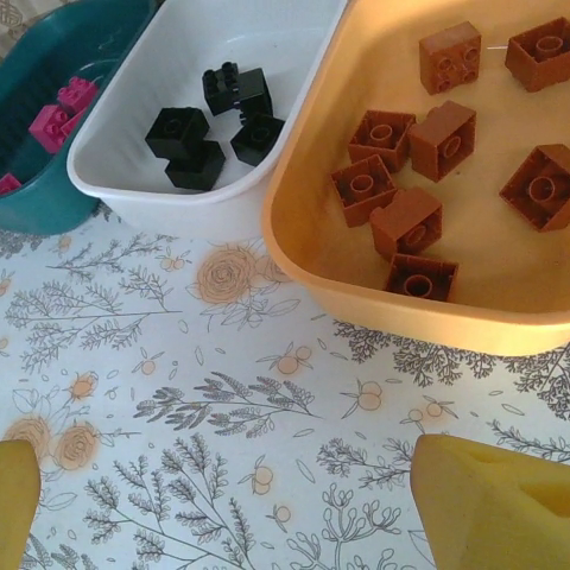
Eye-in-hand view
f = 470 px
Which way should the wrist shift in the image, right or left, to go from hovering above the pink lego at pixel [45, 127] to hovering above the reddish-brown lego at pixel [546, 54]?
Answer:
Right
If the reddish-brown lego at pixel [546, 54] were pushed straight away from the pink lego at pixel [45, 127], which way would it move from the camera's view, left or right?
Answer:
Right
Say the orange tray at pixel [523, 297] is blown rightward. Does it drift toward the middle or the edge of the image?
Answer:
The edge
